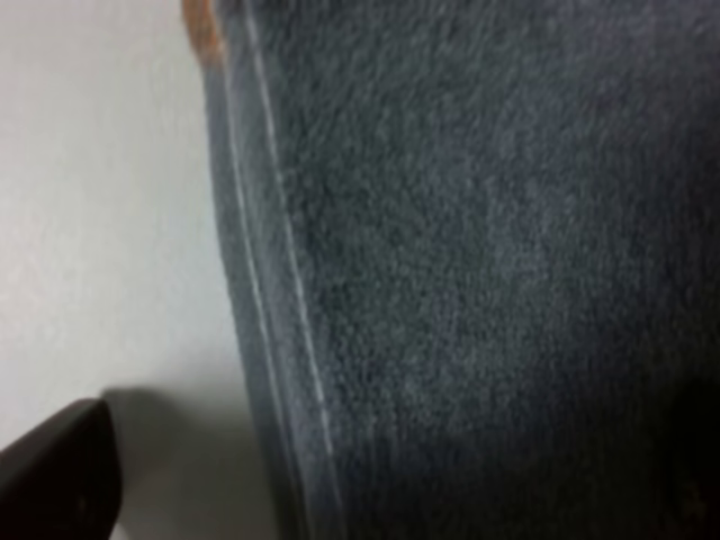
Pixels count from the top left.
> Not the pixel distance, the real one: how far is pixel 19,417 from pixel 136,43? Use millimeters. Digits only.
62
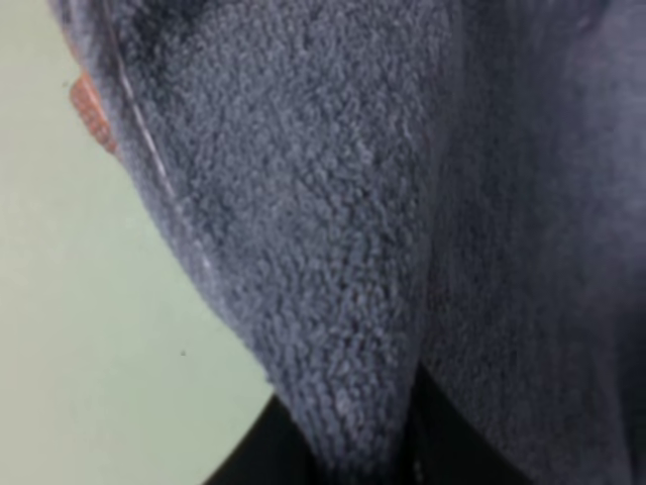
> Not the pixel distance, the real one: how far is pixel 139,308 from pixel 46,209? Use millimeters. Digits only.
51
